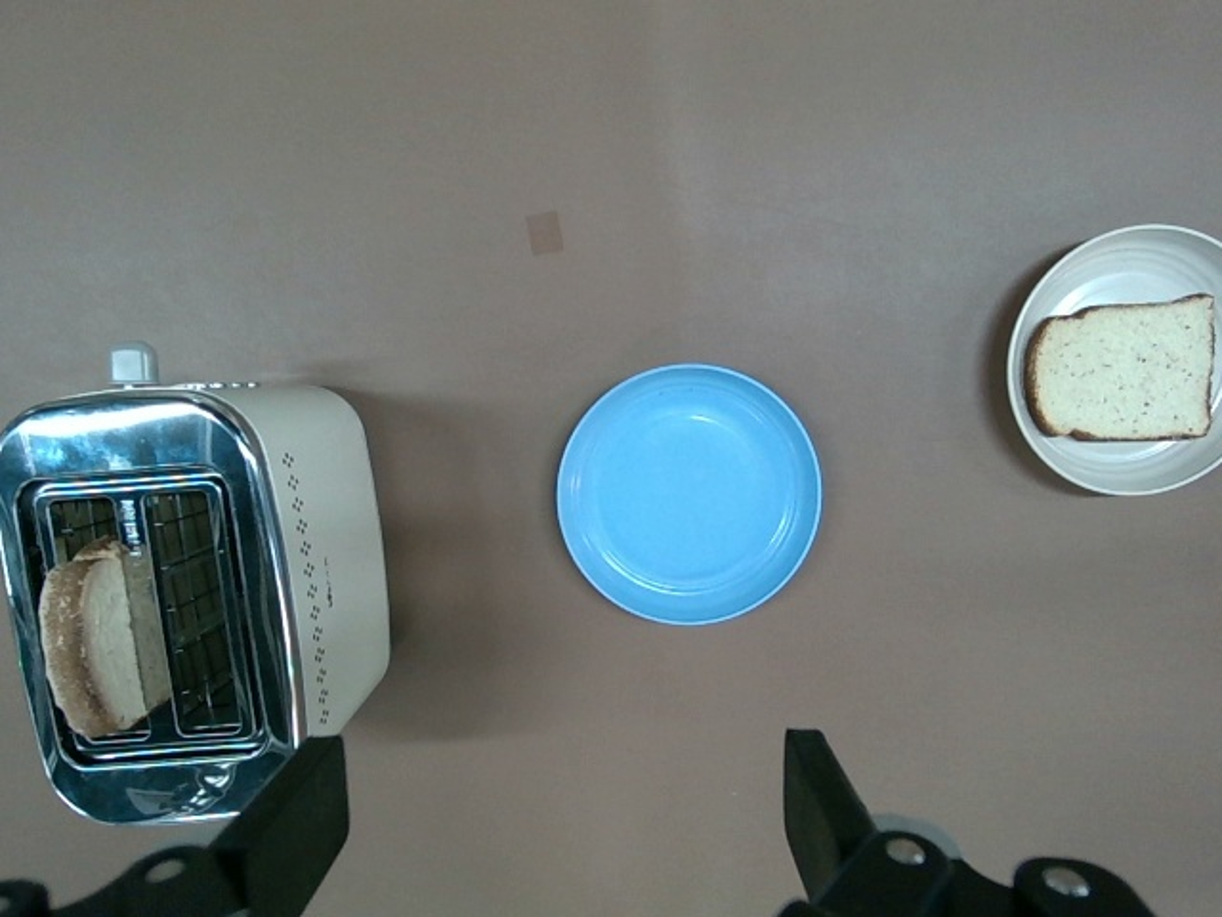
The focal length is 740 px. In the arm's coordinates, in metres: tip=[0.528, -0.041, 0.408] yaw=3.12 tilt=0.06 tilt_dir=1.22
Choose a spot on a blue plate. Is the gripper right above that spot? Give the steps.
Blue plate: at (690, 491)
Going straight down, the gripper lands at: (614, 472)
Offset right in the picture ≈ 0.058 m
Offset up in the picture ≈ -0.017 m
Picture right, in the arm's axes = (cos(yaw), sin(yaw)) = (cos(3.12), sin(3.12)) = (-1.000, 0.022)
Picture up, in the arm's axes = (-sin(yaw), cos(yaw)) = (-0.022, -1.000)
Move = offset right * picture right + offset up * picture up = 0.058 * (-1.000, 0.022) + (-0.017) * (-0.022, -1.000) = (-0.058, 0.018) m
New position = tip + move = (0.528, -0.041) + (-0.058, 0.018) = (0.470, -0.023) m
Distance to move = sqrt((-0.058)^2 + 0.018^2) = 0.061 m
Lined up (within 0.02 m)? 0.061 >= 0.02, so no
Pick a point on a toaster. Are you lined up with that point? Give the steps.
Toaster: at (235, 486)
Going straight down, the gripper lands at: (614, 472)
Offset right in the picture ≈ -0.201 m
Offset up in the picture ≈ 0.023 m
Picture right, in the arm's axes = (cos(yaw), sin(yaw)) = (cos(3.12), sin(3.12)) = (-1.000, 0.022)
Picture up, in the arm's axes = (-sin(yaw), cos(yaw)) = (-0.022, -1.000)
Move = offset right * picture right + offset up * picture up = -0.201 * (-1.000, 0.022) + 0.023 * (-0.022, -1.000) = (0.200, -0.027) m
New position = tip + move = (0.528, -0.041) + (0.200, -0.027) = (0.728, -0.068) m
Distance to move = sqrt(0.200^2 + (-0.027)^2) = 0.202 m
Lined up (within 0.02 m)? 0.202 >= 0.02, so no
